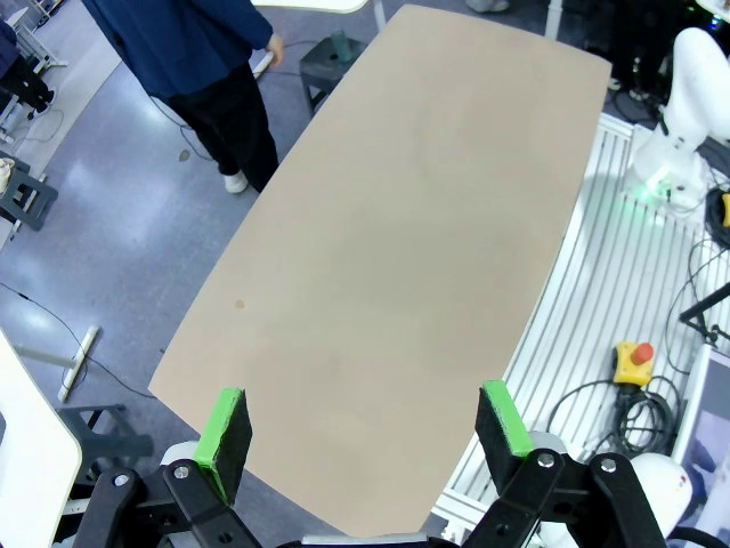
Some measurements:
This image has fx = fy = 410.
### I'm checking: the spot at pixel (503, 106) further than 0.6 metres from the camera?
Yes

